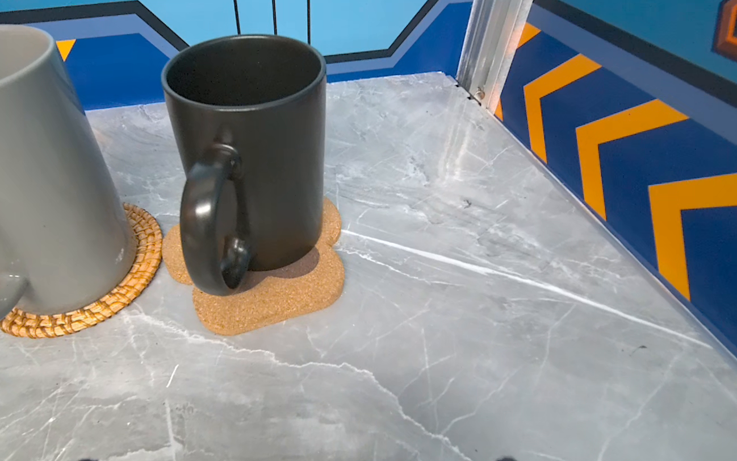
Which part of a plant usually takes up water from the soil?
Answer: The roots
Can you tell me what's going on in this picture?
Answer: Two mugs, one black and one grey, sit on coasters on a grey marble-patterned surface, with blue patterned panels behind them.
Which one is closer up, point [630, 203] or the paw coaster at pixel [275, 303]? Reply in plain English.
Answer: The paw coaster at pixel [275, 303], it seems.
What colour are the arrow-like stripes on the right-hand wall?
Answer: The arrow-like stripes are yellow-orange.
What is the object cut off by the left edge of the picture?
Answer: A grey mug
